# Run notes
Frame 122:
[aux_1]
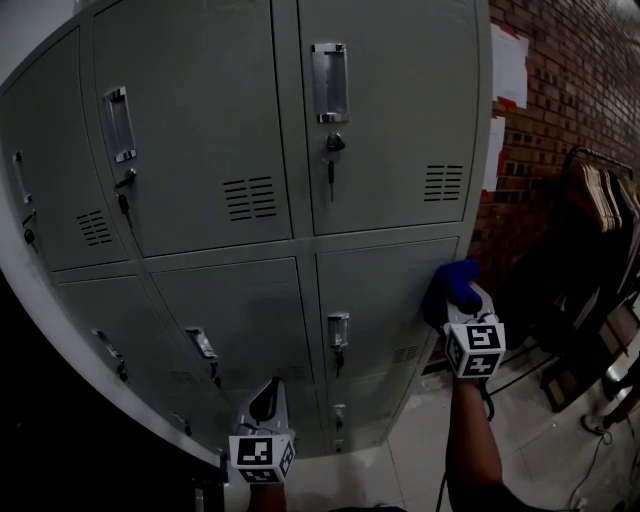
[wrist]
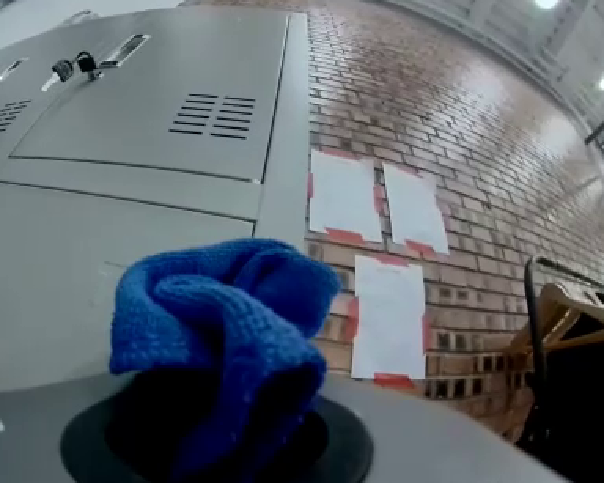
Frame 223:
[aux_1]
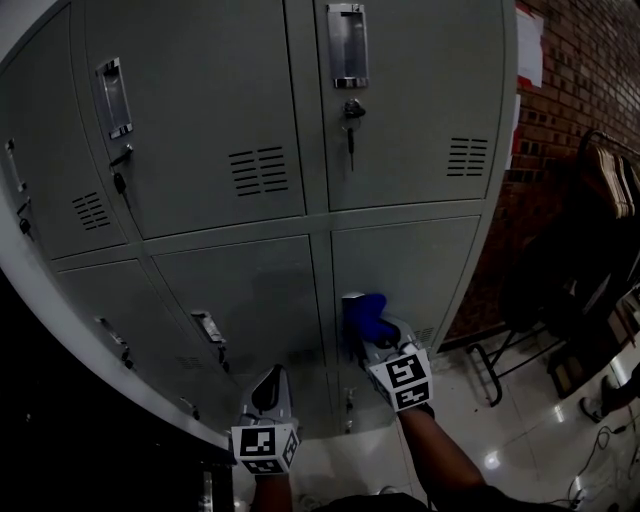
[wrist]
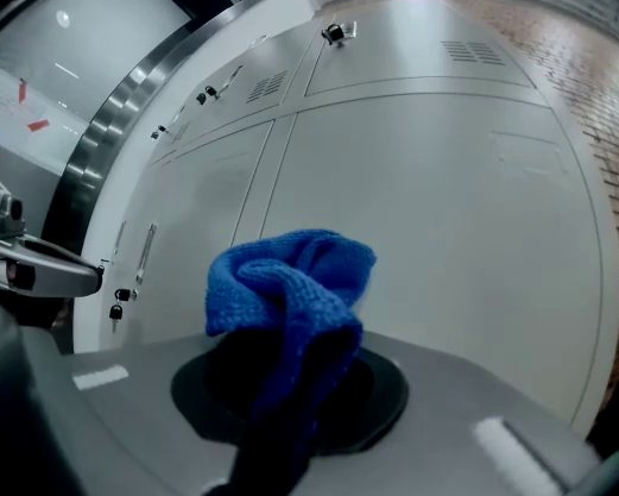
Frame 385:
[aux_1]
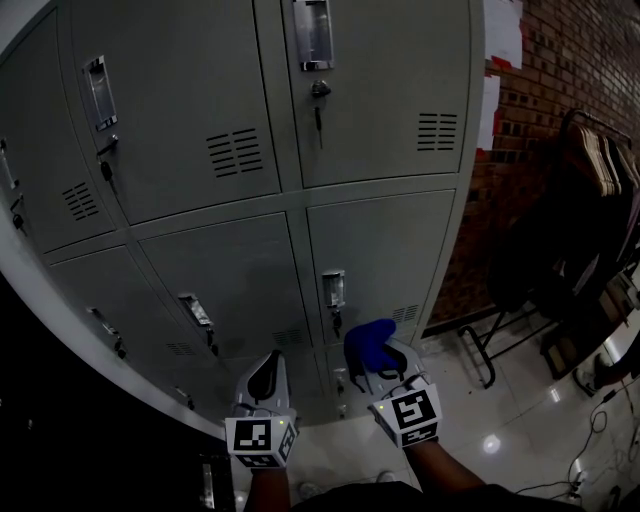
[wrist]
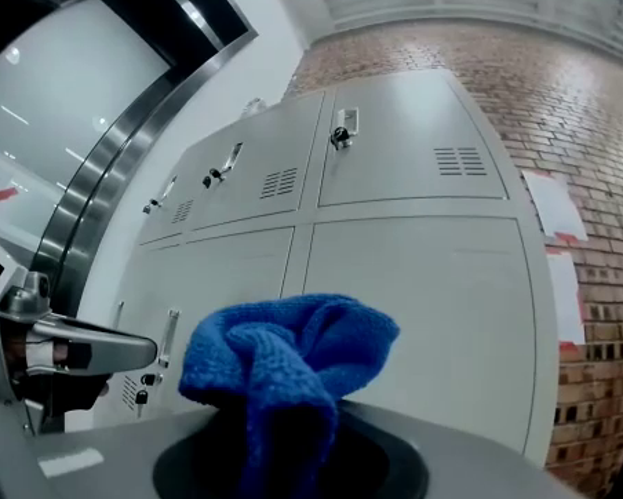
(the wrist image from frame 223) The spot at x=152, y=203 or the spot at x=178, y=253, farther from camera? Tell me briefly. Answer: The more distant is the spot at x=152, y=203.
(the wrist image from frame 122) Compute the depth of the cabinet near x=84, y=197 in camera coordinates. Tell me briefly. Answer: I'd estimate 11.8 centimetres.
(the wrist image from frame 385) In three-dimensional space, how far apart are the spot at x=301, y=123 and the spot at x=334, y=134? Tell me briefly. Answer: 17.0 centimetres or so.
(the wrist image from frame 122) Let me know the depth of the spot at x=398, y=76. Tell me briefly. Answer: Close to 129.9 centimetres.
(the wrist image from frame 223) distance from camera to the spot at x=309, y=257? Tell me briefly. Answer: The camera is 9.6 centimetres from the spot at x=309, y=257.
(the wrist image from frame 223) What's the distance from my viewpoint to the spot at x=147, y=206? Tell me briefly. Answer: It's 29.9 centimetres away.
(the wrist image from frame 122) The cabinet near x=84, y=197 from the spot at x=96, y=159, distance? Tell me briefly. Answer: Approximately 3.9 centimetres.
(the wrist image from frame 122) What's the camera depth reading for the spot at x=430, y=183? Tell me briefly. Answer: 88.2 centimetres or so.
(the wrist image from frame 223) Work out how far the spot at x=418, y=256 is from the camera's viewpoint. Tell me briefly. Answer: It's about 9.6 centimetres away.
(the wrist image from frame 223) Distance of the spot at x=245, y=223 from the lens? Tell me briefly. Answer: Roughly 15.5 centimetres from the viewpoint.
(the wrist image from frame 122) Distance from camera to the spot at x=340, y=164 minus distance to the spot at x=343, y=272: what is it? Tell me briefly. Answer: Close to 16.5 centimetres.
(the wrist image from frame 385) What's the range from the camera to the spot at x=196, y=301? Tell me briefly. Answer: Looks like 32.0 centimetres.
